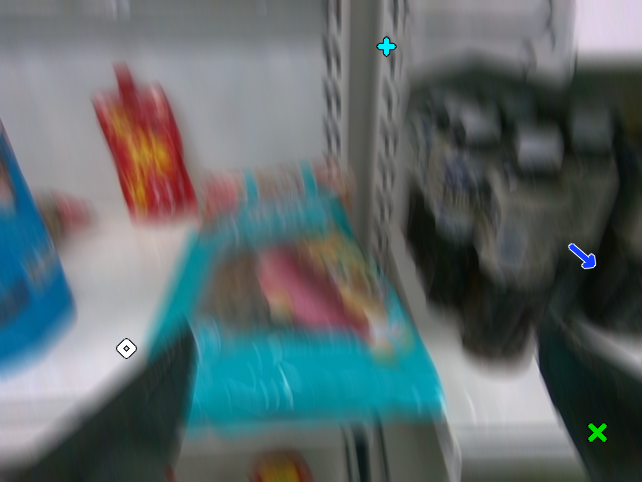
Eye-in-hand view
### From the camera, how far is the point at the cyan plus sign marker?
0.504 m

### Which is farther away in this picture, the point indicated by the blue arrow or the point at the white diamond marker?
the point indicated by the blue arrow

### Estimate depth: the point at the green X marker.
0.080 m

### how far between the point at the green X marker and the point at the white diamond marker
0.340 m

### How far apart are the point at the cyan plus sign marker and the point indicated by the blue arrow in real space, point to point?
0.331 m

